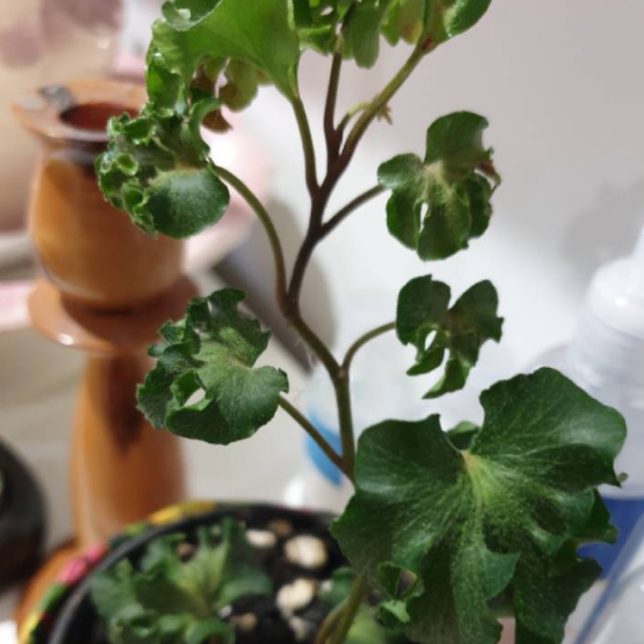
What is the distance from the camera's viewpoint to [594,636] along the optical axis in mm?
304

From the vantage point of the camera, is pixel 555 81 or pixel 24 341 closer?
pixel 555 81

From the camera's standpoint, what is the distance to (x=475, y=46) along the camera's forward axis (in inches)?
12.8

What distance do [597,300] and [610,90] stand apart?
0.29ft

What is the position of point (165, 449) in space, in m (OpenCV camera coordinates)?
(-0.08, 0.06, 0.38)

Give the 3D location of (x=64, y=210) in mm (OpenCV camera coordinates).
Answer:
(-96, -42, 294)

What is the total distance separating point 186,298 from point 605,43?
19cm

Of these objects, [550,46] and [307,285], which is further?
[307,285]

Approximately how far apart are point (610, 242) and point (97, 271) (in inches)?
7.9

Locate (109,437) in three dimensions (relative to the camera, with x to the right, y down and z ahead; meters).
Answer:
(-0.10, 0.05, 0.36)

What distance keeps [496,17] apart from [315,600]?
0.25 metres

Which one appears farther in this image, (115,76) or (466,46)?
(115,76)

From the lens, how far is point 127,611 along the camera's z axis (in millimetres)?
276

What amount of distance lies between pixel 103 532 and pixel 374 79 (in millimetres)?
260

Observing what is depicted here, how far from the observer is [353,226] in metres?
0.45

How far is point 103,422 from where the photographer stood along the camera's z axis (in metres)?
0.36

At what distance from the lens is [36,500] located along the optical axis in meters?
0.42

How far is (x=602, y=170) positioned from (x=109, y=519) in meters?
0.27

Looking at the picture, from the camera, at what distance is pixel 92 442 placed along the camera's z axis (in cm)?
37

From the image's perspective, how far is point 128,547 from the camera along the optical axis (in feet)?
1.01

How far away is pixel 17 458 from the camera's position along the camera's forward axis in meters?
0.43
